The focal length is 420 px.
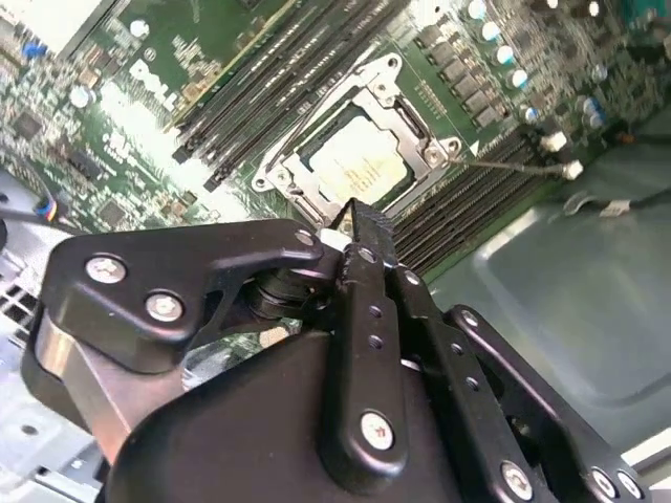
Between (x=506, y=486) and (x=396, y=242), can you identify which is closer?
(x=506, y=486)

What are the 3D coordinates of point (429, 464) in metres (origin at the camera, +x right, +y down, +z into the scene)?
(0.017, 0.038, 0.072)

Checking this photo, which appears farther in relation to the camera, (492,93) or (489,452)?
(492,93)

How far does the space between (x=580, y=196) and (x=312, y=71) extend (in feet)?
0.533

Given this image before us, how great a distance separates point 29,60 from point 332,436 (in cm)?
23.8

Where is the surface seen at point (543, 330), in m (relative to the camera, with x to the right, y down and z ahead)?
(0.097, 0.038, 0.190)

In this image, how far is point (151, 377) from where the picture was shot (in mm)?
70

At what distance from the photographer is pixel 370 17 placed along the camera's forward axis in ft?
0.669

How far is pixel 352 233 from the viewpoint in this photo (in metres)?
0.150

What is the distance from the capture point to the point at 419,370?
0.319ft

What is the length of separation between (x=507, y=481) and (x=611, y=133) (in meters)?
0.241

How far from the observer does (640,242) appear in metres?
0.188

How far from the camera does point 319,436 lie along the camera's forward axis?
67 mm

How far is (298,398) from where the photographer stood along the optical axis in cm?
7.3

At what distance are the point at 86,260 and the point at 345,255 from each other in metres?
0.071

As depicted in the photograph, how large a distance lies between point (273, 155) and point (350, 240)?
0.106 metres

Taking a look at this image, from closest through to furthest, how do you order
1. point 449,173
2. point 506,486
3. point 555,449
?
point 506,486
point 555,449
point 449,173

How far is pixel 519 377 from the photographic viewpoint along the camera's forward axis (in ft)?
0.347

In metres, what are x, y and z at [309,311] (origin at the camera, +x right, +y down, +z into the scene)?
(-0.007, 0.018, 0.118)

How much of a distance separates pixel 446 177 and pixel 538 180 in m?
0.056

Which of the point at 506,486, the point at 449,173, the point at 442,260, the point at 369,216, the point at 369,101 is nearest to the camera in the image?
the point at 506,486

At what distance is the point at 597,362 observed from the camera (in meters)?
0.162
